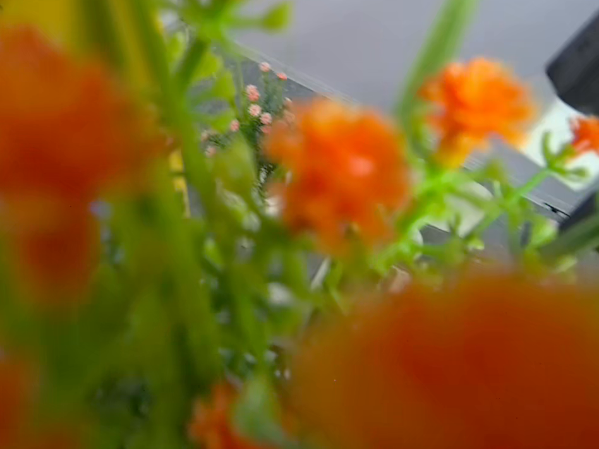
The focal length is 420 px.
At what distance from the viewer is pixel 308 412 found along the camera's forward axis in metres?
0.056

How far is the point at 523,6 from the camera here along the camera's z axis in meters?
0.505

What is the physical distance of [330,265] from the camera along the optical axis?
0.080 meters

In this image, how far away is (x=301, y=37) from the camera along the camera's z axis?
2.198 feet

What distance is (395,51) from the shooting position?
0.611 meters

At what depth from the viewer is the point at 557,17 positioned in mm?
499

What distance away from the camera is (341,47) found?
647 millimetres

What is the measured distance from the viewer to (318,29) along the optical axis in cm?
64.4

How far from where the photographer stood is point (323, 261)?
3.21 inches
